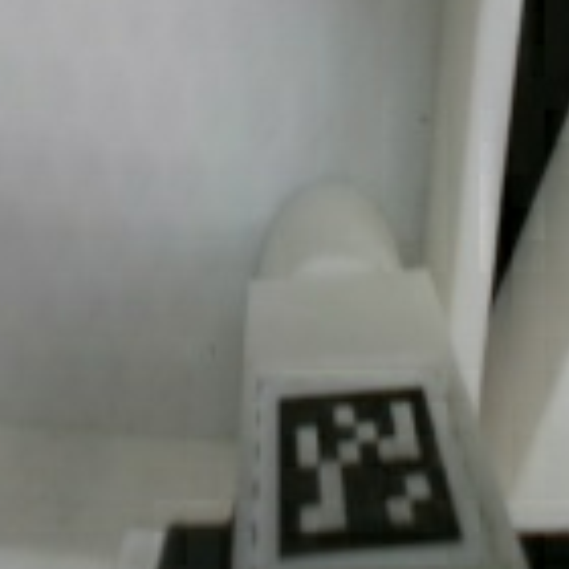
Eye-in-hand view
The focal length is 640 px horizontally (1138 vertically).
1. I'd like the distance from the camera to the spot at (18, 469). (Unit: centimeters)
About 13.6 cm
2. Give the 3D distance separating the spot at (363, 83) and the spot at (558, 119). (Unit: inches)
About 1.6 in
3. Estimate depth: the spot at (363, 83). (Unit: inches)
About 4.9 in
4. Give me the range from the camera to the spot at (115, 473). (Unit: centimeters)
About 13.8 cm
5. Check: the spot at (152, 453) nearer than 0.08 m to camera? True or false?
False
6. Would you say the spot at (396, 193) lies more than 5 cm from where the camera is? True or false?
True
